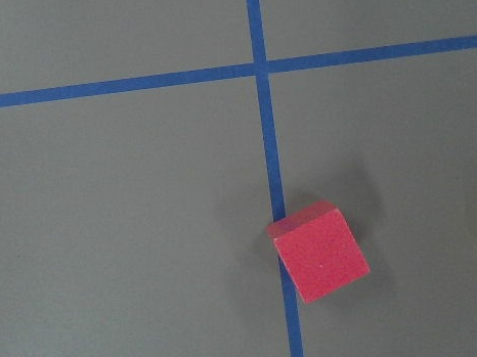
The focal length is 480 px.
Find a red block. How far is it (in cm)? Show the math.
Position in the image: (318, 252)
Opposite edges: (298, 211), (337, 288)
Size in the image = √((337 − 298)² + (288 − 211)²) = 86 px
Actual size ≈ 6.2 cm
Depth = focal length × actual size ÷ size in the image = 480 × 6.2 ÷ 86 = 34.6 cm
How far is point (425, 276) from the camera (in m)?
0.38
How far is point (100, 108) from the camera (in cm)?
37.5
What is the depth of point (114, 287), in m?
0.38
